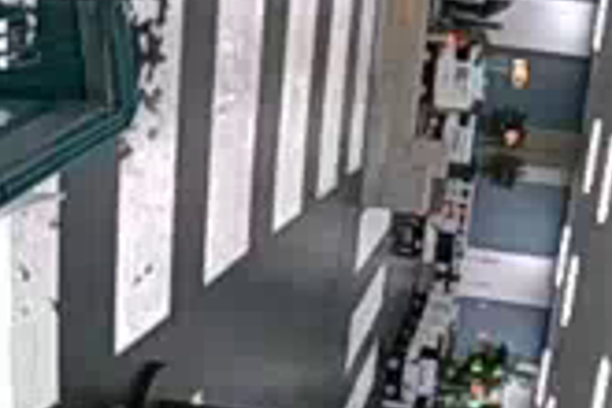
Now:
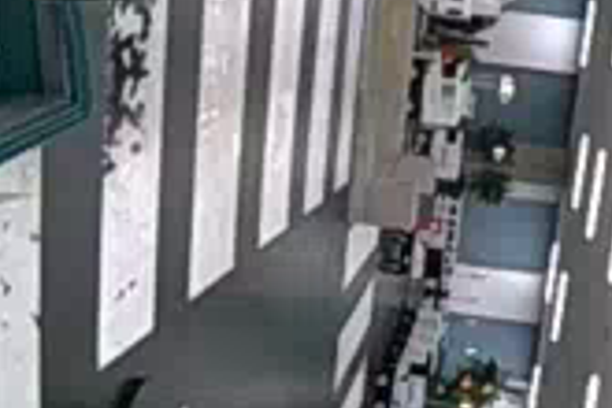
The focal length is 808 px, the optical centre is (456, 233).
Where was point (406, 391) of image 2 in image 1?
[416, 374]
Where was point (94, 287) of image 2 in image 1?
[111, 272]
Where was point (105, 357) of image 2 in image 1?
[122, 342]
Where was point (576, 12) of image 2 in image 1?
out of view
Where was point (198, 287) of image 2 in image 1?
[213, 271]
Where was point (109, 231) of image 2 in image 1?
[126, 217]
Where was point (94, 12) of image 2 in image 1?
out of view
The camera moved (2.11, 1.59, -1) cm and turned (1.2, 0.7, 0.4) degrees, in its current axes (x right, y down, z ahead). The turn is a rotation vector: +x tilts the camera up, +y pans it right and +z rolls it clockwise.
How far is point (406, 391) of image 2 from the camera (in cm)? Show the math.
In image 1: (416, 374)
Lens distortion: small
Corrected for the turn = (416, 374) rotated by (-1.2, -0.7, -0.4) degrees = (407, 392)
Disparity in x = 407 - 406 = 1 px, too small to triangulate
Depth by eye ≈ 1018.5 cm
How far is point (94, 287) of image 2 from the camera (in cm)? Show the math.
In image 1: (111, 272)
Lens distortion: small
Corrected for the turn = (111, 272) rotated by (-1.2, -0.7, -0.4) degrees = (99, 292)
Disparity in x = 99 - 94 = 5 px, too small to triangulate
Depth by eye ≈ 241.0 cm
